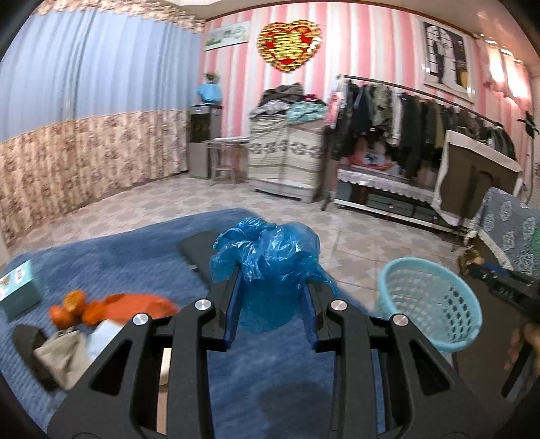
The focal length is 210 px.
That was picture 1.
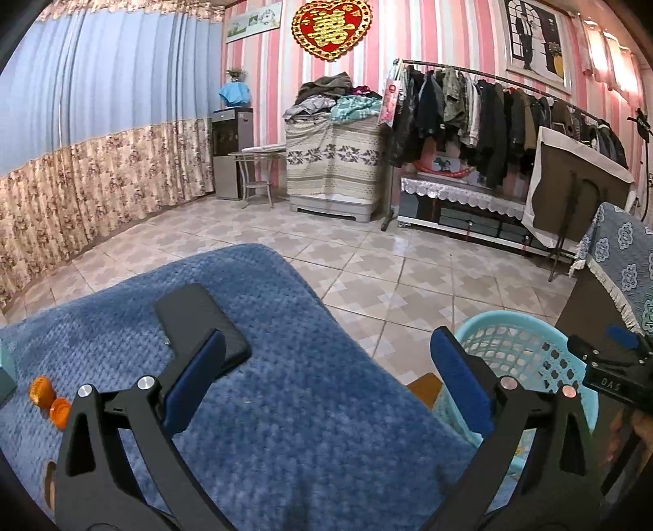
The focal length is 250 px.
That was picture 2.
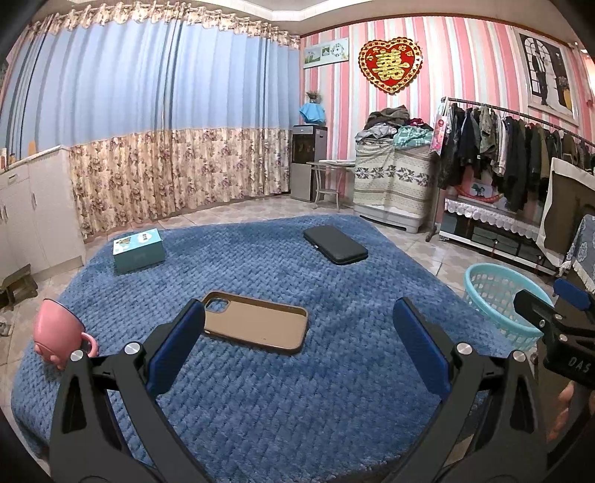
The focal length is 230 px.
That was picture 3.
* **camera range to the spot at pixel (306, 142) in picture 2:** 186.9 centimetres
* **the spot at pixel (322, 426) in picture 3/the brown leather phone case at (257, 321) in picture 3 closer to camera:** the spot at pixel (322, 426) in picture 3
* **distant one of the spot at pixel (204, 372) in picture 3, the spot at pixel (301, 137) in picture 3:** the spot at pixel (301, 137) in picture 3
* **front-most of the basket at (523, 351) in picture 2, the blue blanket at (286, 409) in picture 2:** the blue blanket
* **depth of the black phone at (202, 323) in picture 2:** 26.5 centimetres
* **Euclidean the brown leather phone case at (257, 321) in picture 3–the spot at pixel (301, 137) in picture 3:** 297.3 centimetres
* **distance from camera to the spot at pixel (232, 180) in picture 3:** 274.9 centimetres
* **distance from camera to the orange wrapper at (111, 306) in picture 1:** 20.8 centimetres
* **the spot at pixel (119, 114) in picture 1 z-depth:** 173.2 centimetres
